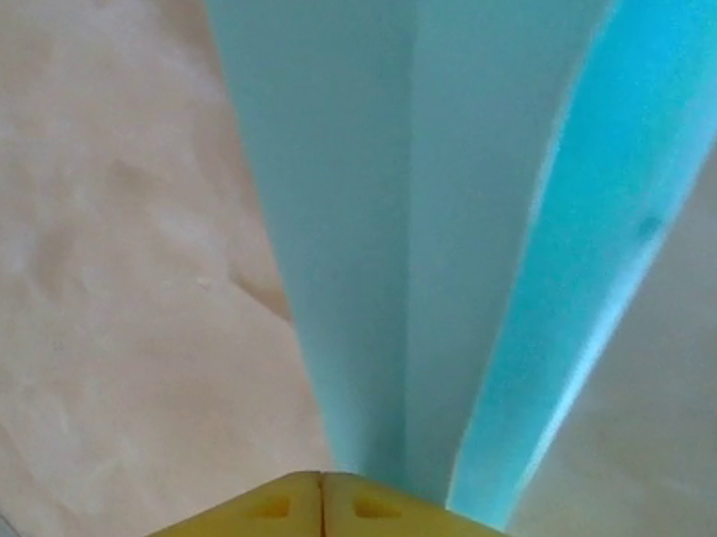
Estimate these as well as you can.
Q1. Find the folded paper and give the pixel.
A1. (333, 80)

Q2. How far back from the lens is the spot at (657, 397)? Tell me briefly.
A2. Seen from the camera, the spot at (657, 397) lies at a depth of 8.1 cm.

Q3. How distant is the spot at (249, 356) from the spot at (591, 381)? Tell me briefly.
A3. Straight-line distance, the spot at (591, 381) to the spot at (249, 356): 5.3 cm.

